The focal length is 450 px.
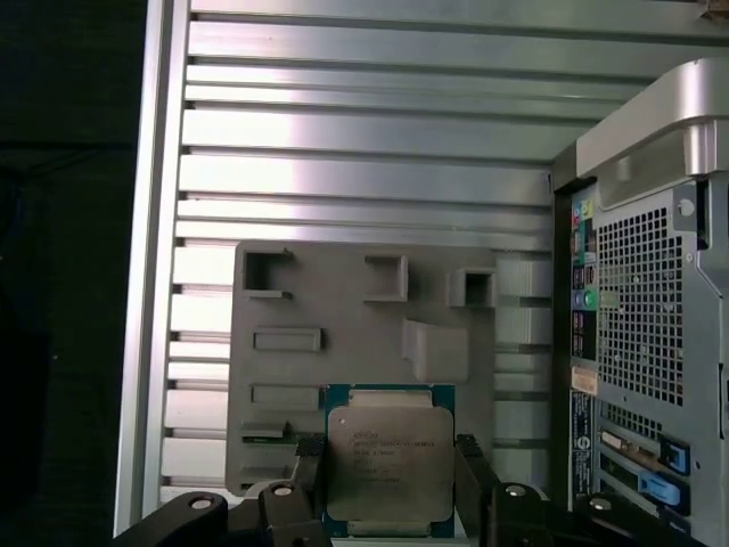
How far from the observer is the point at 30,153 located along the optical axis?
1199mm

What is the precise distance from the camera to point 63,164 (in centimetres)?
120.4

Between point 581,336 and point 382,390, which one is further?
point 581,336

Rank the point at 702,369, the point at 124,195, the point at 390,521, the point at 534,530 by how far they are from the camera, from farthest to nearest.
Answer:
1. the point at 124,195
2. the point at 702,369
3. the point at 390,521
4. the point at 534,530

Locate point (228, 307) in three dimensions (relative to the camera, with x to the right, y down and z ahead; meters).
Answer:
(-0.113, 0.024, 0.381)

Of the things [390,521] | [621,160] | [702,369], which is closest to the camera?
[390,521]

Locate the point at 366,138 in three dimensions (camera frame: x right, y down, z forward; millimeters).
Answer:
(3, -121, 391)

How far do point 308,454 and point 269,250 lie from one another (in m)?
0.222

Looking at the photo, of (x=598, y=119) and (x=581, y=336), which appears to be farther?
(x=598, y=119)

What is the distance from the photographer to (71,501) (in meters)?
1.165

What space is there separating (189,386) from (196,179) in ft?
0.578

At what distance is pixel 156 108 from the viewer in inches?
15.31

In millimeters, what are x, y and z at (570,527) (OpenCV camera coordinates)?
(48, 58, 104)

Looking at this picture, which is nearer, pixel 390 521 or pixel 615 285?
pixel 390 521

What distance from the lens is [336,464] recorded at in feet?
0.497

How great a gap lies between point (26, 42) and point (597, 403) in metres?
1.587

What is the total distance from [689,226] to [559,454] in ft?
0.704

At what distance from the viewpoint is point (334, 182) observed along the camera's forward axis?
0.388 meters

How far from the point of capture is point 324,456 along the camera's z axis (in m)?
0.148

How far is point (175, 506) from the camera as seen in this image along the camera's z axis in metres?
0.100

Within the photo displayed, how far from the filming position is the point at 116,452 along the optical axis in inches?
46.22

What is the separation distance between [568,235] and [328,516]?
30.5 centimetres

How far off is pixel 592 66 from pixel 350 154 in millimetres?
229
